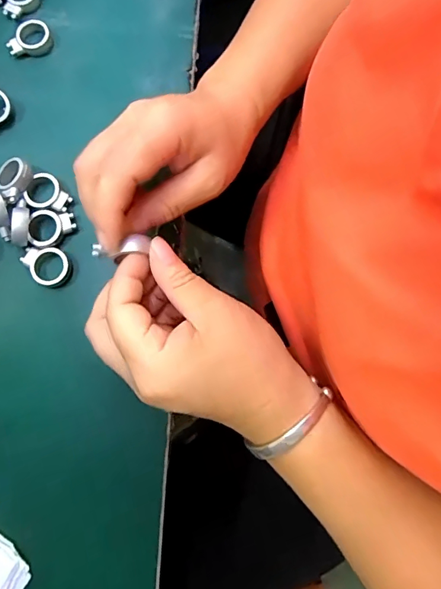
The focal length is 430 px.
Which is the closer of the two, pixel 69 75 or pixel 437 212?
pixel 437 212

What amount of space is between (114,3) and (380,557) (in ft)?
1.305

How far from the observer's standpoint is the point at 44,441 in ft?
0.925

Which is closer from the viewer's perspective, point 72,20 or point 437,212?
point 437,212

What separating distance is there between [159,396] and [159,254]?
7.2 centimetres

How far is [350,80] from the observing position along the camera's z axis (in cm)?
20.2

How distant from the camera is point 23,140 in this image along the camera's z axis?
29.6cm

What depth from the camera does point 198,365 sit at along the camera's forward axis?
8.08 inches

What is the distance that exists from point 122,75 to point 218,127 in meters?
0.135

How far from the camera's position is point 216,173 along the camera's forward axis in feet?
0.768

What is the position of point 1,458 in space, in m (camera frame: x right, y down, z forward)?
(-0.138, 0.101, 0.272)

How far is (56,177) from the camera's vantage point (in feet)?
0.956

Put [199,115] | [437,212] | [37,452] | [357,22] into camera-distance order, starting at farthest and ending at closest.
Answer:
[37,452] → [199,115] → [357,22] → [437,212]

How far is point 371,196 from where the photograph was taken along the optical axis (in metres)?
0.200

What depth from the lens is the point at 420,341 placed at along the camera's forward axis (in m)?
0.169

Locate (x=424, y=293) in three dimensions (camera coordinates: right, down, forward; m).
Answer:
(0.074, -0.002, 0.170)

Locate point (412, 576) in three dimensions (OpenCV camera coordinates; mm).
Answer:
(82, 122, 220)

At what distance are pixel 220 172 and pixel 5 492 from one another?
0.761ft

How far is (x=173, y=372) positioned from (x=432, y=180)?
0.134m

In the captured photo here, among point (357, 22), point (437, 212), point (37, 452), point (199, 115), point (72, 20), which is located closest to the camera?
point (437, 212)

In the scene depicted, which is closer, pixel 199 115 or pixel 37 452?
pixel 199 115

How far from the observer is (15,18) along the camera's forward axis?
29.9 cm

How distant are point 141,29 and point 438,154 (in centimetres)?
26.2
